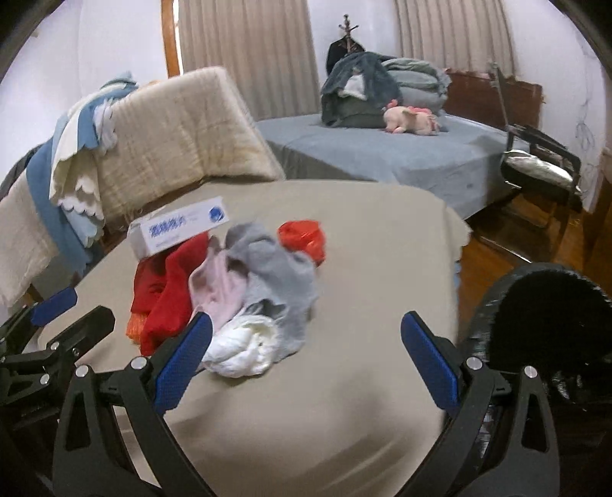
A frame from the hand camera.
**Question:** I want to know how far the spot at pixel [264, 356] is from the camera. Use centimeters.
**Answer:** I'd estimate 16.3 cm.

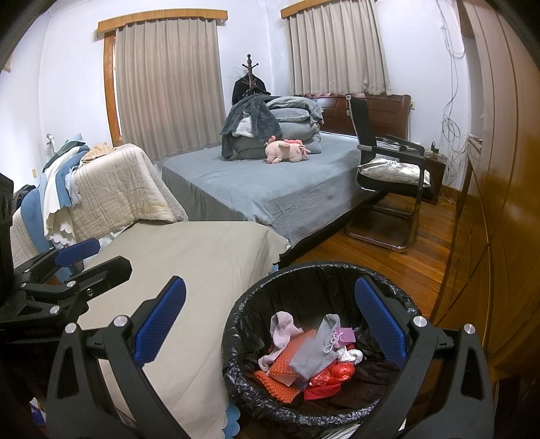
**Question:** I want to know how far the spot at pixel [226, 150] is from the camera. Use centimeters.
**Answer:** I'd estimate 163.8 cm.

